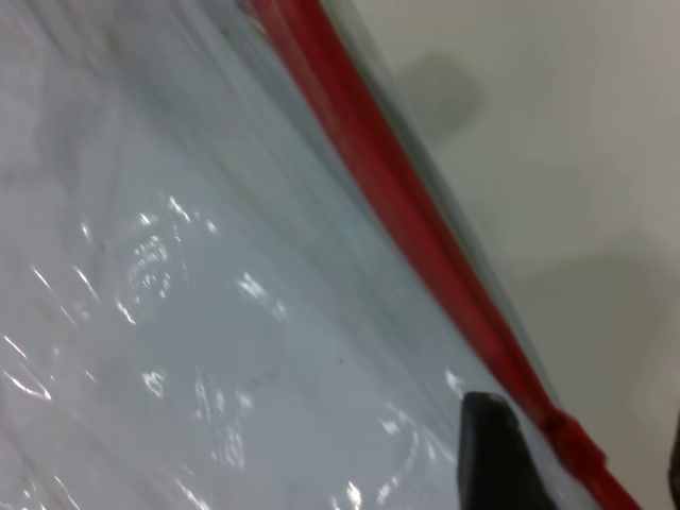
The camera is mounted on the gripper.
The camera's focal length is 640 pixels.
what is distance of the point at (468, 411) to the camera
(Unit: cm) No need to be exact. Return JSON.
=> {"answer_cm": 12}
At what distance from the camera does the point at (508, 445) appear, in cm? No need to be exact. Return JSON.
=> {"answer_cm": 10}
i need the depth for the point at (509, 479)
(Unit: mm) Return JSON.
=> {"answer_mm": 93}
